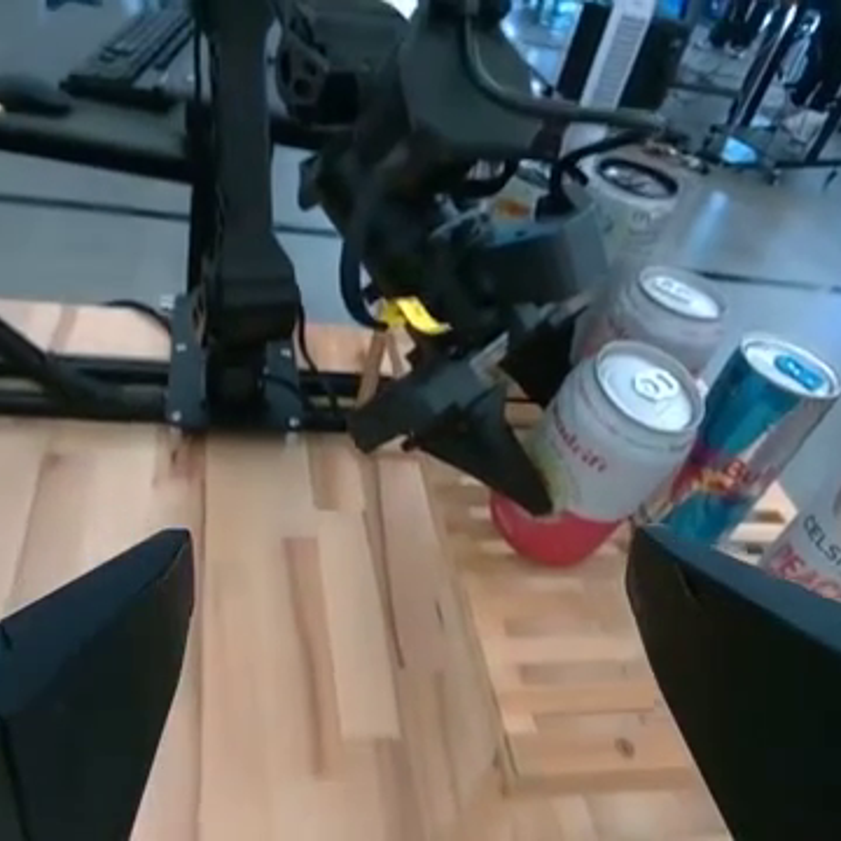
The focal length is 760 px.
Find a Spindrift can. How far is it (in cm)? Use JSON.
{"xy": [613, 435], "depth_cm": 34.2}
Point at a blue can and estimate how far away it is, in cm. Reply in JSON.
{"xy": [779, 386], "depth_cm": 36.2}
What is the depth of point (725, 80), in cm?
461.0
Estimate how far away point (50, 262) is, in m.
2.392
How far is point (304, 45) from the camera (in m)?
0.391
